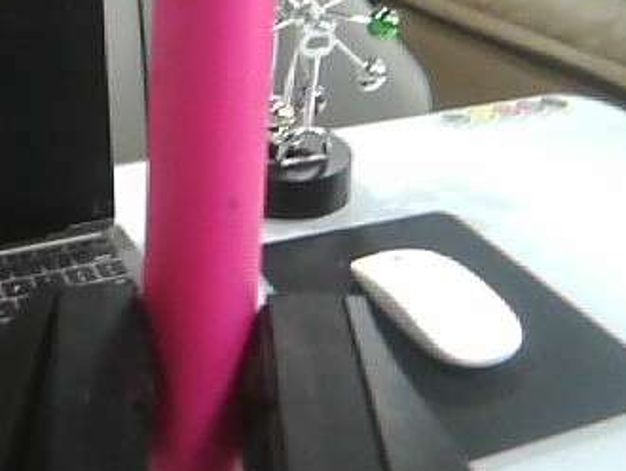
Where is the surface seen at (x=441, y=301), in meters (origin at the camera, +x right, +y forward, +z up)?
(0.070, 0.539, -0.036)

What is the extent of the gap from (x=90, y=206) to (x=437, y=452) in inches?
20.68

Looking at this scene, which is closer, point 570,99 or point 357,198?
point 357,198

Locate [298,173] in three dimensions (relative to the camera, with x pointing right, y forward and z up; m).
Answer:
(-0.010, 0.644, 0.042)

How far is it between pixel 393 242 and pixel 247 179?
0.53 metres

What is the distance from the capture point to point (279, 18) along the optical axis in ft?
2.08

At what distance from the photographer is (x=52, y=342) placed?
10.2 cm

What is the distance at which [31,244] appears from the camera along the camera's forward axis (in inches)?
22.37

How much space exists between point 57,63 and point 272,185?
171 mm

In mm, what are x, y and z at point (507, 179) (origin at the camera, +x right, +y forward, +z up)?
(148, 741, 44)

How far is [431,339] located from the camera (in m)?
0.51

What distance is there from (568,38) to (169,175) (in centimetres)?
138.2

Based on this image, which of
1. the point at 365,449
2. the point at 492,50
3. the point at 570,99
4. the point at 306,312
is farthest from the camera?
the point at 492,50

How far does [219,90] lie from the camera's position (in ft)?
0.33

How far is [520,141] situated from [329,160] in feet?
0.70

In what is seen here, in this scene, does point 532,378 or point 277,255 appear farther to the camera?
point 277,255

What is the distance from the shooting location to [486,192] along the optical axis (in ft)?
2.36

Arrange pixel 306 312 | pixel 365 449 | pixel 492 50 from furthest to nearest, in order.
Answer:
pixel 492 50 > pixel 306 312 > pixel 365 449

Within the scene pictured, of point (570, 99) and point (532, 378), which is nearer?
point (532, 378)

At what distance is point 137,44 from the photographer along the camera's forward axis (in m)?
0.87

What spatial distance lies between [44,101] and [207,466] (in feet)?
1.55

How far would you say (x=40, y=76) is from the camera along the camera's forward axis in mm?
542

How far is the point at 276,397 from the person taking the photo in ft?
0.31
